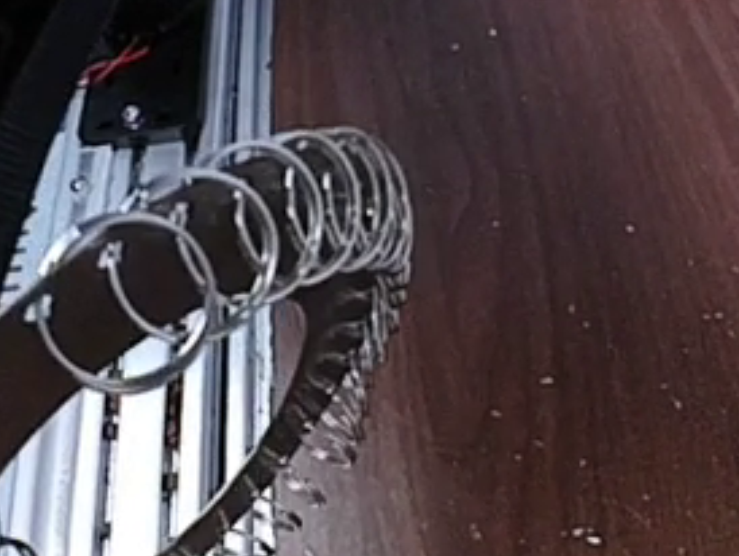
i need the depth for the spot at 726,519
Answer in cm. Digits only.
33.1
i need the depth for the spot at 521,368
Answer in cm. Digits only.
37.8
i need the depth for the spot at 408,22
Answer in cm. Digits only.
48.8
